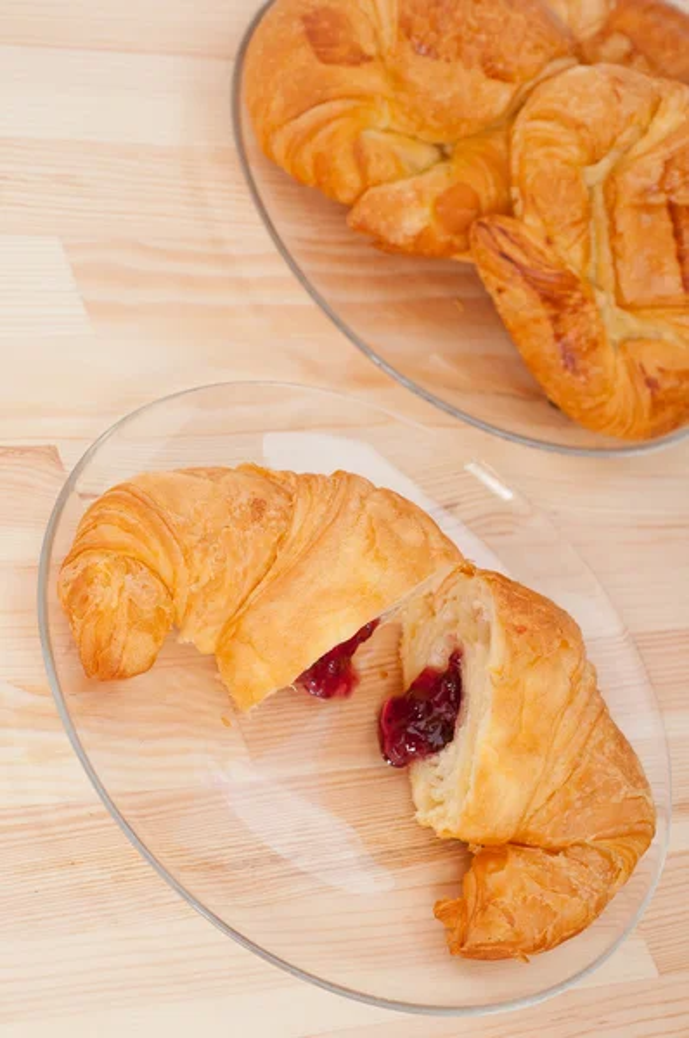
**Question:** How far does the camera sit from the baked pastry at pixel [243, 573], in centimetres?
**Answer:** Roughly 67.0 cm

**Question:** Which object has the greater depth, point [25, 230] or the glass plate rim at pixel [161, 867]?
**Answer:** Point [25, 230]

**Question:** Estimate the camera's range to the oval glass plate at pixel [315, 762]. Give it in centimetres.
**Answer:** Roughly 68.4 cm

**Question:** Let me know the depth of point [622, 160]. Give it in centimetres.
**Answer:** Roughly 80.7 cm

